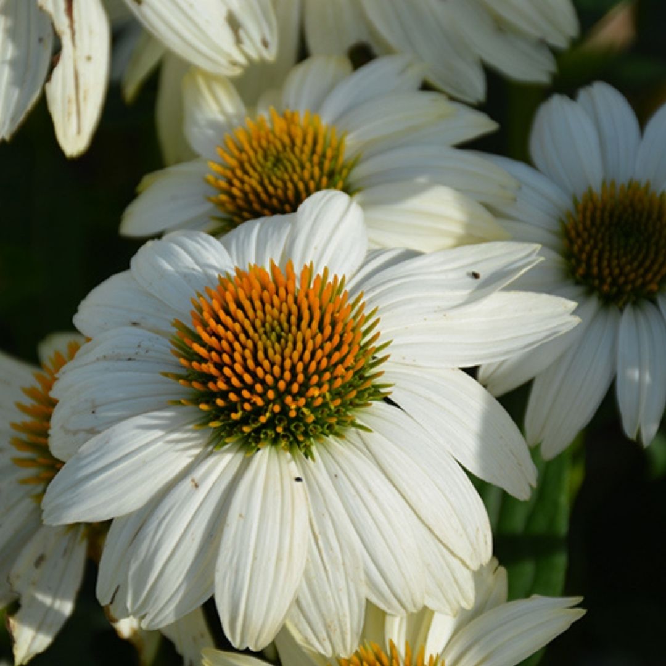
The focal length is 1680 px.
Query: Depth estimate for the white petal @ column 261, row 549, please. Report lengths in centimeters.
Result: 26.6 cm
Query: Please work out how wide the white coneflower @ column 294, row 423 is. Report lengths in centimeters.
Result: 9.4 cm
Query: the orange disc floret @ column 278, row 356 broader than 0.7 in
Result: yes
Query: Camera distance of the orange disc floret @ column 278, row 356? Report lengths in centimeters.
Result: 28.1 cm
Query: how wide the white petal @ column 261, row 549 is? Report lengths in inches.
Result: 0.5 in
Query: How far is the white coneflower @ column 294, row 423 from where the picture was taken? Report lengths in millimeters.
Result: 280 mm
